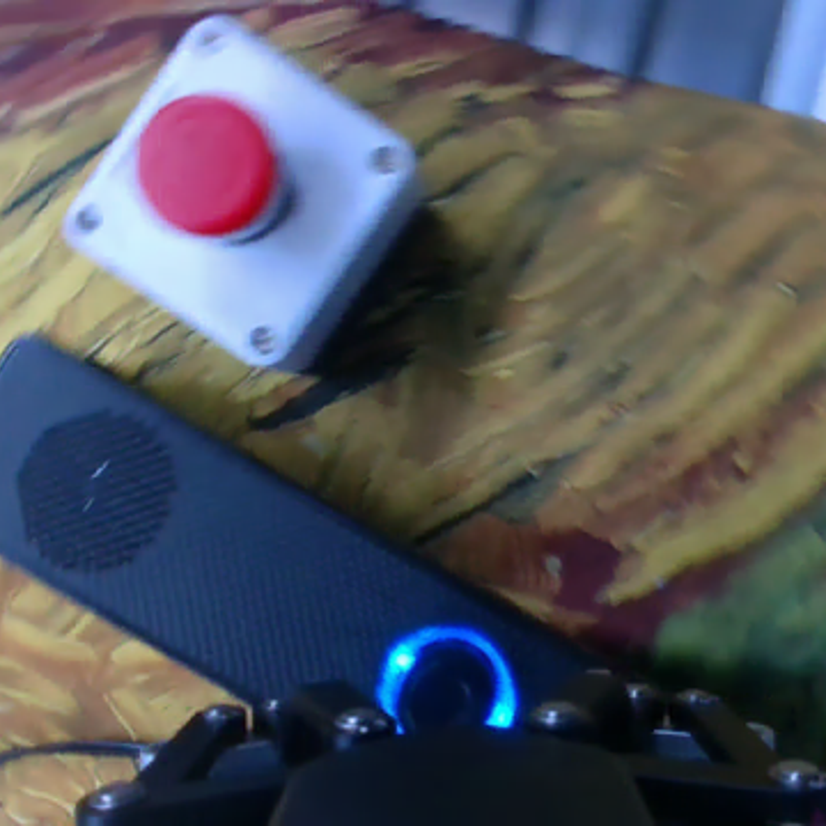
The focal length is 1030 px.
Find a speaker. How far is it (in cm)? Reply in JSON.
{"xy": [99, 494], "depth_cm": 28.7}
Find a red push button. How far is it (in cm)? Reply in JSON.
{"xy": [207, 161], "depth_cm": 24.5}
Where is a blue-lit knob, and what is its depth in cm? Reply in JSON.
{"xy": [462, 657], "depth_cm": 27.8}
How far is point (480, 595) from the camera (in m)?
0.29
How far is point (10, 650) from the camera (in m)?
0.34
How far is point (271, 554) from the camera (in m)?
0.29
